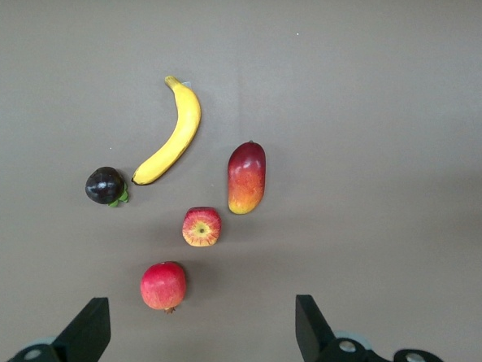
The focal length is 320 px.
Is the plain red round fruit @ 162,282 right of the claw? Reply YES or NO.
NO.
Assuming the apple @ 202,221 stays put, should the plain red round fruit @ 162,282 be carried down or up in the picture to reach it?
Up.
Looking at this wrist camera image, in which direction, left or right, would the apple have to be shifted to sit in line with the gripper?
Right.
